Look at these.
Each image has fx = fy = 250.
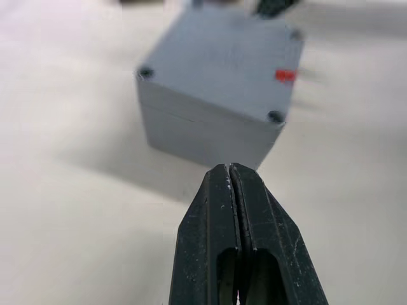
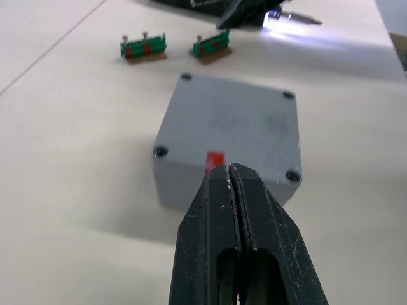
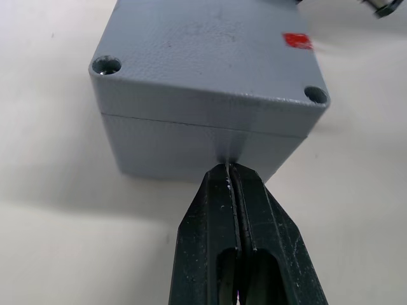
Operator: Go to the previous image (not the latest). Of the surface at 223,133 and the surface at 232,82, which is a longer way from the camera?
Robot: the surface at 232,82
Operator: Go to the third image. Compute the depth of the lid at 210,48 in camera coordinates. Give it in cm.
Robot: 7.8cm
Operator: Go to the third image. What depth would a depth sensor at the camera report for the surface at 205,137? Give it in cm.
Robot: 8.4cm
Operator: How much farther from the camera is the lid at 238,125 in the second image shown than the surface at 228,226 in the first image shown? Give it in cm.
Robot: 8.3cm
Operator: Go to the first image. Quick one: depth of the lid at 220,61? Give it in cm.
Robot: 12.5cm
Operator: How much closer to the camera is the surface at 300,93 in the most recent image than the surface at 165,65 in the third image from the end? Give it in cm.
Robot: 4.8cm
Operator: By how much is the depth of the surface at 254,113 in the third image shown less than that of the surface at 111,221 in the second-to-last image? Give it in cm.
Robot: 8.1cm
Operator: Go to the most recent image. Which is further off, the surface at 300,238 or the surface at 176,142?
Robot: the surface at 176,142
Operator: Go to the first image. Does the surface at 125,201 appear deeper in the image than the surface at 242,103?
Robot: yes
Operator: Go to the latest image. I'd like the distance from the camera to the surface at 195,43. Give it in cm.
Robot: 7.8cm
